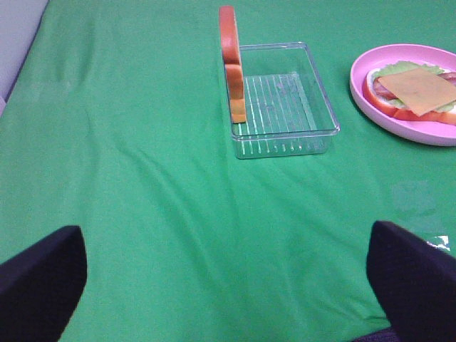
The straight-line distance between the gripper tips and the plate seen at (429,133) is 16.4 inches.
